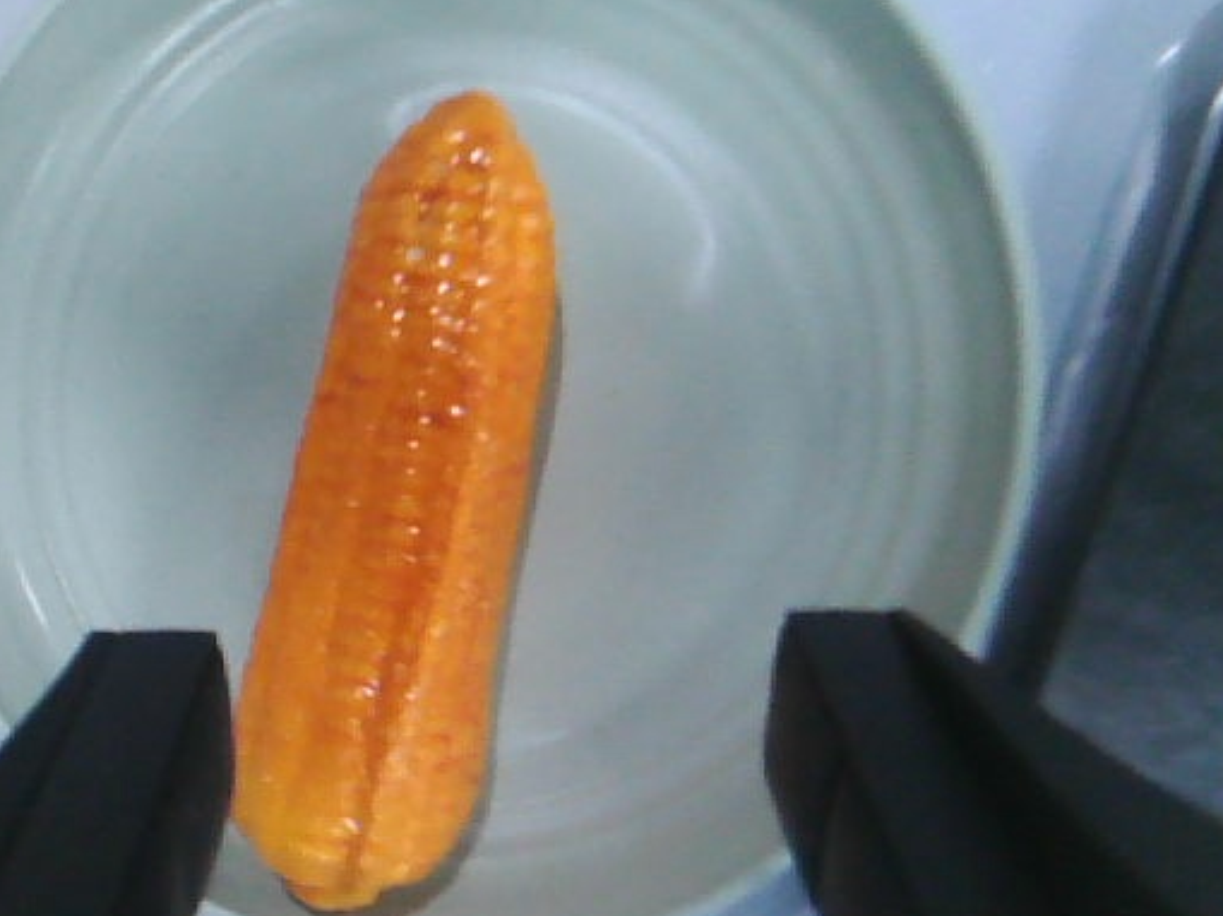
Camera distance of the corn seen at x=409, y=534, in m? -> 0.19 meters.
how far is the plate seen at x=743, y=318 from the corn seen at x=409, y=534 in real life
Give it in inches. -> 3 inches.
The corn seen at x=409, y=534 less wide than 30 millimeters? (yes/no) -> No.
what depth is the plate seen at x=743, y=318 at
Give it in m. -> 0.22 meters.
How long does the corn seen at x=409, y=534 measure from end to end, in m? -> 0.14 meters.
